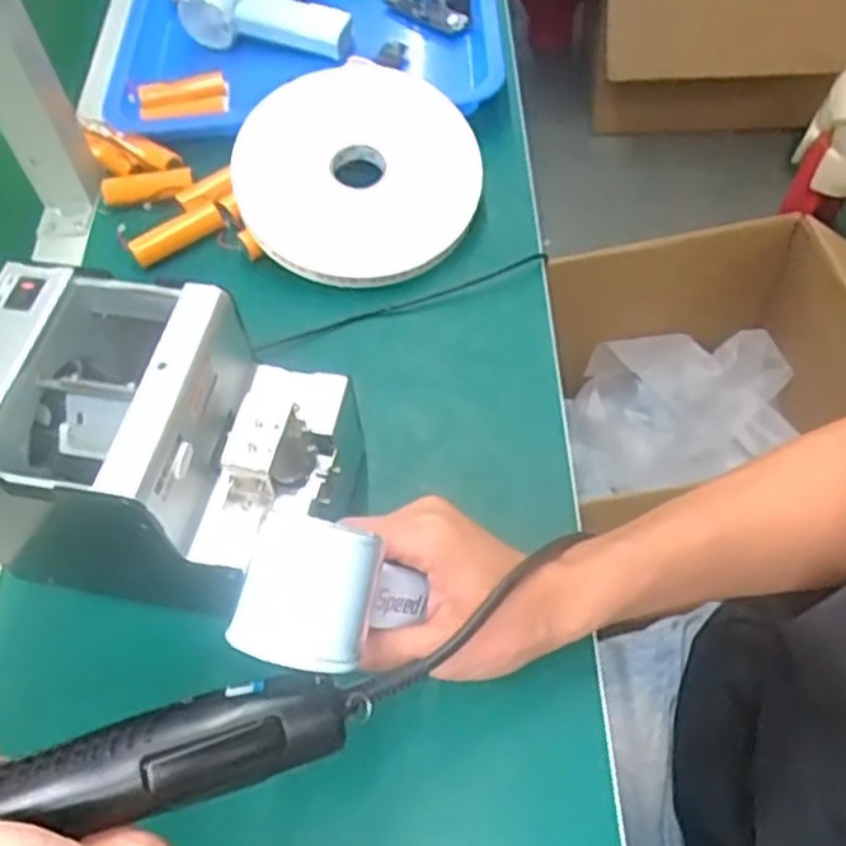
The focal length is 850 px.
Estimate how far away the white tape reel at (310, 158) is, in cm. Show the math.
Opposite edges: (230, 173), (483, 173)
Real size ≈ 18.7 cm
Size in pixels = 483 − 230 = 253 px
Distance from the camera = focal length × real size ÷ size in pixels = 850 × 18.7 ÷ 253 = 62.8 cm
